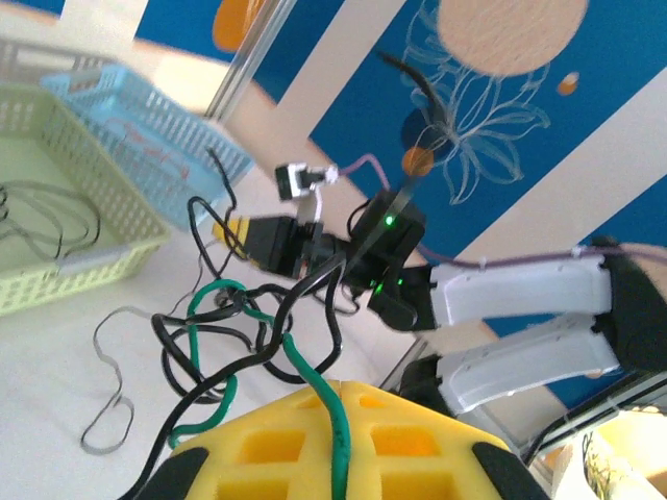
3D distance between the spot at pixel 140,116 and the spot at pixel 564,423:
982 mm
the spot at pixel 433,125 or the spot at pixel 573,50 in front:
the spot at pixel 573,50
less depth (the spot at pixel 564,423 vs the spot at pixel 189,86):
the spot at pixel 564,423
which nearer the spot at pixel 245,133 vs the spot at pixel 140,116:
the spot at pixel 140,116
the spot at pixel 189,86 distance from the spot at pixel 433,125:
541 mm
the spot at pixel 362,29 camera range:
828 mm
